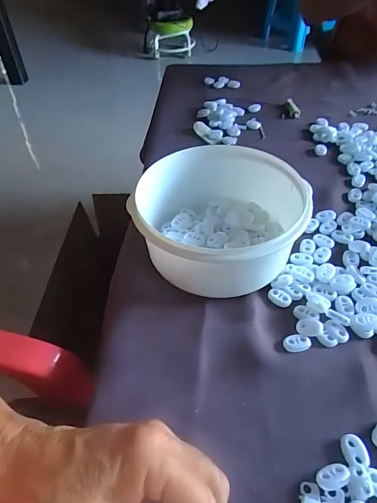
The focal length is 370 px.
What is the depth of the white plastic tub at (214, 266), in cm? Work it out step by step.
Opposite edges: (125, 207), (312, 207)
True span ≈ 18.5 cm
Span in the image = 312 - 125 = 187 px
Depth = focal length · true span / span in the image = 370 · 18.5 / 187 = 36.6 cm
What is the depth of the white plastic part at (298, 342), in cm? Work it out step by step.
Opposite edges: (282, 345), (311, 341)
True span ≈ 2.4 cm
Span in the image = √((311 - 282)² + (345 - 341)²) = 29 px
Depth = focal length · true span / span in the image = 370 · 2.4 / 29 = 30.6 cm
